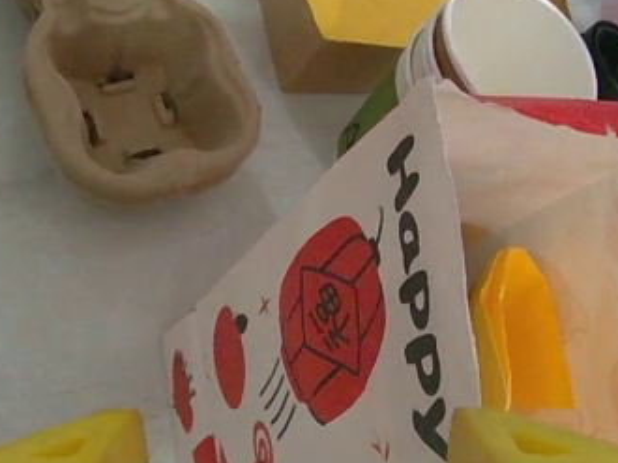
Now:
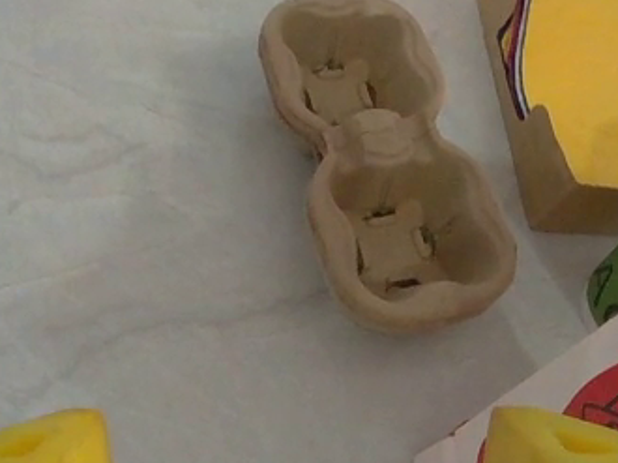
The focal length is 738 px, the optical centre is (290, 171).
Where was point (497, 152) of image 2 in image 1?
[246, 10]
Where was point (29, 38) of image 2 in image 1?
out of view
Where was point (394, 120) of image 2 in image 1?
out of view
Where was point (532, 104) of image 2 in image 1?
out of view
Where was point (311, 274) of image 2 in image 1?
[40, 151]
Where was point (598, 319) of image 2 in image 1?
hidden
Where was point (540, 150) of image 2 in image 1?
[288, 6]
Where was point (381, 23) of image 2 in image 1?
out of view
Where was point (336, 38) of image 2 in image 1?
out of view
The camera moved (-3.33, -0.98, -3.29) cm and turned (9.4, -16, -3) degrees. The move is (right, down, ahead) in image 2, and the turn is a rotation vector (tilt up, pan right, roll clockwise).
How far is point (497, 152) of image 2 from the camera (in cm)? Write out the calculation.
In image 1: (246, 10)
Lens distortion: small
Corrected for the turn = (246, 10) rotated by (-9.4, 16, 3) degrees = (459, 135)
Disparity in x = 459 - 497 = -38 px
Pixels from centre = 459 - 290 = 169 px
Depth = (focal length * move right - pixels from centre * move ahead) / disparity = (738 * (-3.33) - 169 * (-3.29)) / (-38) = (-2457.54 - (-556.01)) / (-38) = -1901.53 / (-38) = 50.0 cm
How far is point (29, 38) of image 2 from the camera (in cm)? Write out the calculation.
In image 1: out of view, so can't triangulate
Estimated depth ~ 47.9 cm
